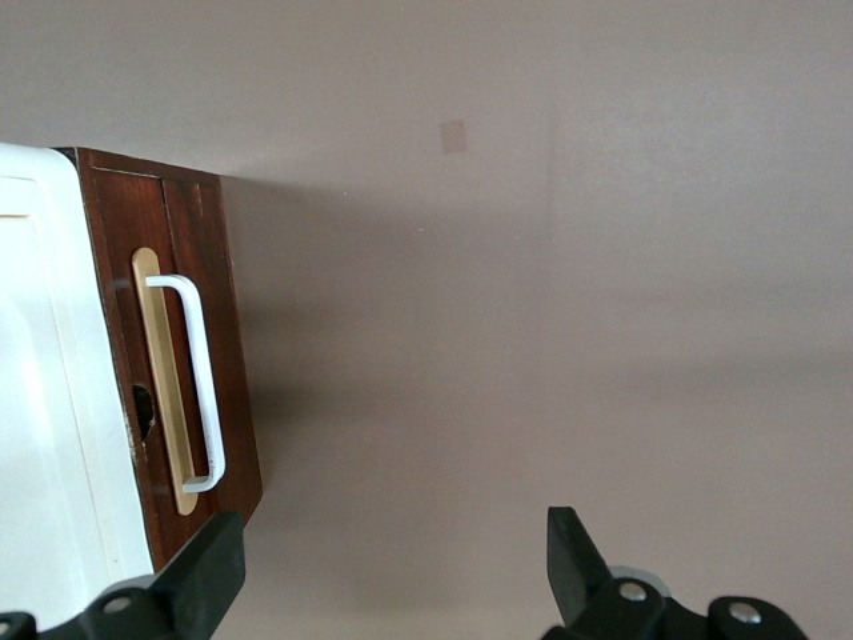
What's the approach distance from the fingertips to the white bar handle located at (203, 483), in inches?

8.9 inches

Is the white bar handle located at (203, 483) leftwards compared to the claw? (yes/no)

yes

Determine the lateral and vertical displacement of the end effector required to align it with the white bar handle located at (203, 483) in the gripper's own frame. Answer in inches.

left by 6.5 inches, then down by 4.3 inches

